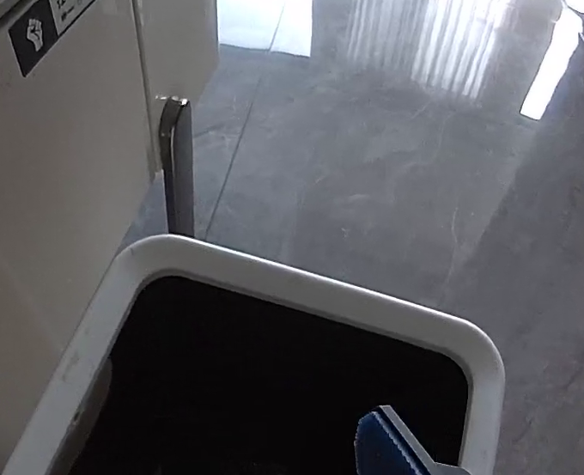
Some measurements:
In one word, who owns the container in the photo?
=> Unknown; the photo can't show that.
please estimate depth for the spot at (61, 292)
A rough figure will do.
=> The camera is 31 cm from the spot at (61, 292).
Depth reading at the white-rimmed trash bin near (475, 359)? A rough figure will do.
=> Maybe 25 cm.
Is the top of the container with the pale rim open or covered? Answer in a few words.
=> It is open.
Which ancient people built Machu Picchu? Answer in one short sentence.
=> The Inca built Machu Picchu.
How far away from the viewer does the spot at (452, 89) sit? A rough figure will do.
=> Maybe 88 cm.
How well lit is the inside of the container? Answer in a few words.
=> Very dark, almost black.
